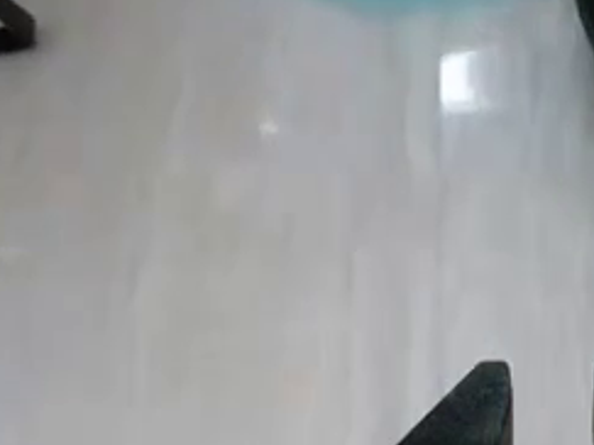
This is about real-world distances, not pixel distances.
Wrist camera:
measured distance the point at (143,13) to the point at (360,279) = 0.135 metres
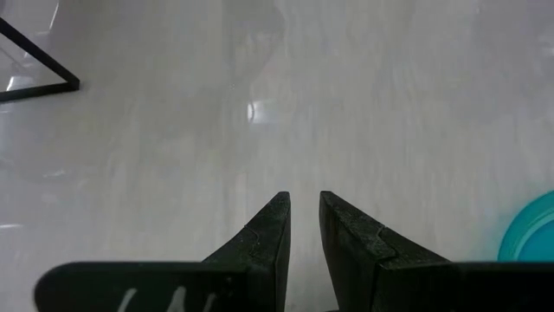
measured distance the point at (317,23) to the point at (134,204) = 0.231 metres
